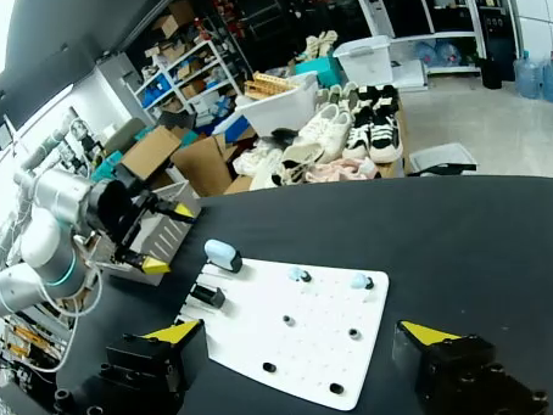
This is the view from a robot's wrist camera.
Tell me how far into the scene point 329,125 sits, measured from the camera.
96.4 cm.
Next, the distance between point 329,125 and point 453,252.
81.1 cm.
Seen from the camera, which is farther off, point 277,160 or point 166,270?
Point 277,160.
